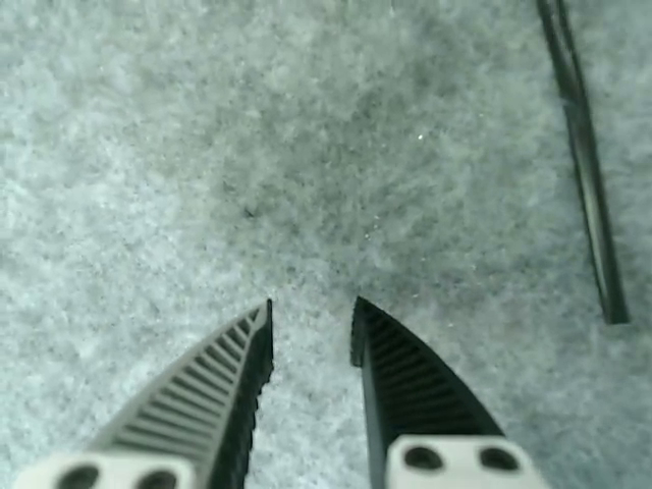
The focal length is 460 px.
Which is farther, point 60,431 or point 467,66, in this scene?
point 60,431

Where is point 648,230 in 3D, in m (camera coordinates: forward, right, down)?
(0.118, 0.083, -0.003)

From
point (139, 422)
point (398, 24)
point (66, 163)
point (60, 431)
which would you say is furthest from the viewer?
point (60, 431)

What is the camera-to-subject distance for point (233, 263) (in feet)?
0.445

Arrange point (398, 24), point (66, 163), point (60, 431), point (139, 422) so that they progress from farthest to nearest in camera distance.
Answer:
1. point (60, 431)
2. point (66, 163)
3. point (398, 24)
4. point (139, 422)

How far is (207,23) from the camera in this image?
0.121 metres

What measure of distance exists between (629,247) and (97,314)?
0.154m

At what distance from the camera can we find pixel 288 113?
0.405 ft

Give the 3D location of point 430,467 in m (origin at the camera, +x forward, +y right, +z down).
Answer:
(0.074, 0.017, 0.036)

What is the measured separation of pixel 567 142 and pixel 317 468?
12.0 centimetres

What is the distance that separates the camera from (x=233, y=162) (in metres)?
0.129

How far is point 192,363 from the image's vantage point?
0.326ft

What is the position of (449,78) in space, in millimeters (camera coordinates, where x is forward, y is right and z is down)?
(116, 32, -42)

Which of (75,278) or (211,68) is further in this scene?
(75,278)

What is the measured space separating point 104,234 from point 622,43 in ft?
0.483

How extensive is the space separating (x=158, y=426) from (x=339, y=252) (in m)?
0.066

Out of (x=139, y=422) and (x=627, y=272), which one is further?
(x=627, y=272)

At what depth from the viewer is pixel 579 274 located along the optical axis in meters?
0.122

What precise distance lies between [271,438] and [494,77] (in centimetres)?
12.3

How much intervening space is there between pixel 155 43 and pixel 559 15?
10.2cm

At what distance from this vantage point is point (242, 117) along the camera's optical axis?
0.126 meters

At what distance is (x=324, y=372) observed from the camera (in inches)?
5.50

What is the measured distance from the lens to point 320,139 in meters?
0.124
